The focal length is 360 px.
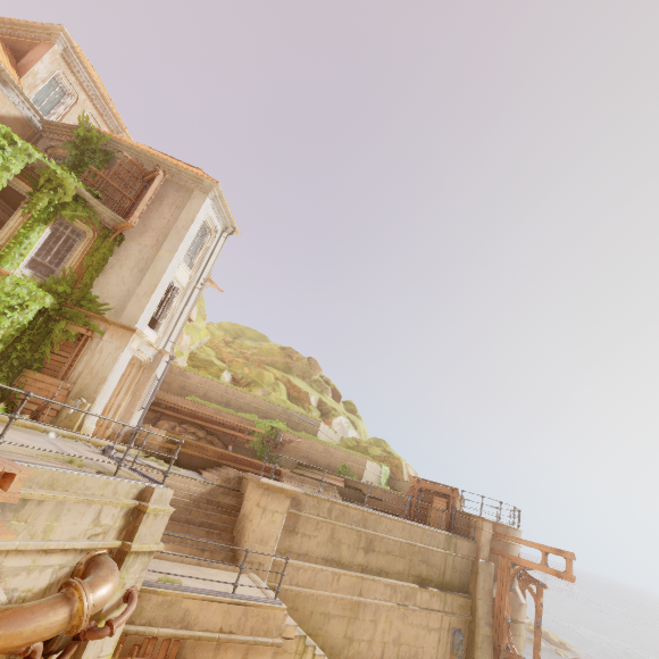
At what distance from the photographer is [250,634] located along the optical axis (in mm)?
8504

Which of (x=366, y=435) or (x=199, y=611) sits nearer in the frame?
(x=199, y=611)

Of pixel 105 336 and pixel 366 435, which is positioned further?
pixel 366 435

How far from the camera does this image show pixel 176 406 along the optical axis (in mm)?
19538

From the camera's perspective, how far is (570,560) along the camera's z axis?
14.4m

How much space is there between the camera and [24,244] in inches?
560

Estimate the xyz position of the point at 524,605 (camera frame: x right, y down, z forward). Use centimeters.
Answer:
(912, 1287, 1684)

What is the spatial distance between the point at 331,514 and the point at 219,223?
15979 mm

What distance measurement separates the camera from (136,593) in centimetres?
701

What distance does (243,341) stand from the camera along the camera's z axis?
35.4 meters

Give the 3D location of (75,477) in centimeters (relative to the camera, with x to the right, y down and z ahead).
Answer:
(-430, 252, 626)

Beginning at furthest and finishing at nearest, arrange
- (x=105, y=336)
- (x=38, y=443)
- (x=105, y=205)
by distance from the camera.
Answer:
1. (x=105, y=205)
2. (x=105, y=336)
3. (x=38, y=443)

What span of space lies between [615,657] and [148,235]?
223 ft

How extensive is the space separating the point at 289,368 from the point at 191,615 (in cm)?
2703

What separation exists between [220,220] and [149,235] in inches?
171

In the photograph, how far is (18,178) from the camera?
559 inches

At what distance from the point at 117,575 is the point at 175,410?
14.0 m

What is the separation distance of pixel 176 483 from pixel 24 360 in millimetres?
7832

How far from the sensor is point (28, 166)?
14.3 meters

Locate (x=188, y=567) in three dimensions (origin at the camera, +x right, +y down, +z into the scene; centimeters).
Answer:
(-375, 633, 977)

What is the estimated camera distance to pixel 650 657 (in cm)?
5089

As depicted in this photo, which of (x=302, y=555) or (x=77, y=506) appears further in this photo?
(x=302, y=555)

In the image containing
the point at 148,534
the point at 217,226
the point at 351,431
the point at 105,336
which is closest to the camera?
the point at 148,534
